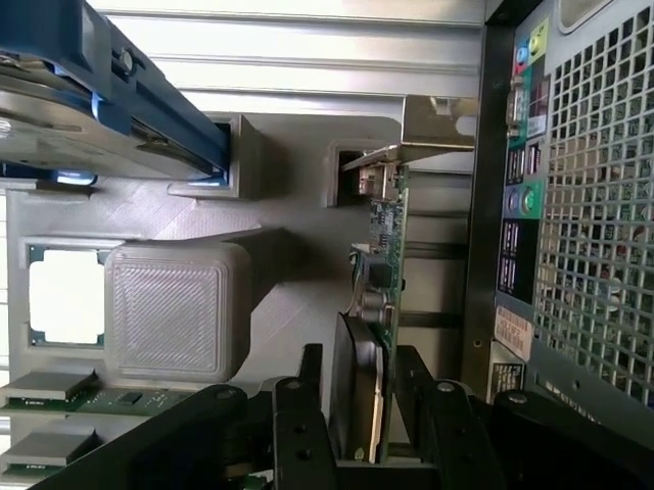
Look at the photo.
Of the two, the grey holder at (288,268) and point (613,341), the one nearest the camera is point (613,341).
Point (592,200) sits 5 in from the camera.
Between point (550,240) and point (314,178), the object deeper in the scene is point (314,178).
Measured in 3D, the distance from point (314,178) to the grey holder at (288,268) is 2 in.
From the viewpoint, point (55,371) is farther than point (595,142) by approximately 4 in.
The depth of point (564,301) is 6 in.
